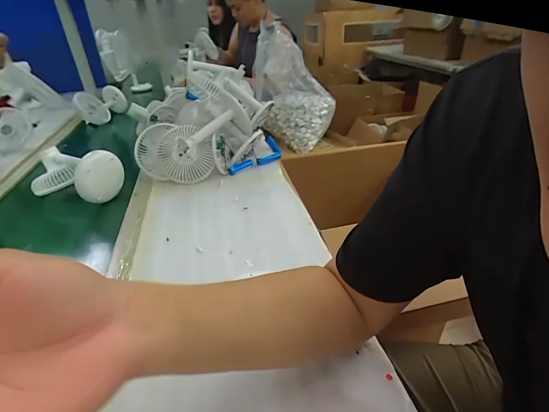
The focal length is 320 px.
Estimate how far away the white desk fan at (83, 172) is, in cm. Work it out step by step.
Opposite edges: (33, 180), (119, 191)
Physical span ≈ 19.1 cm
Span in the image = sqrt((119 - 33)^2 + (191 - 180)^2) = 87 px
Depth = focal length * physical span / span in the image = 320 * 19.1 / 87 = 70.3 cm
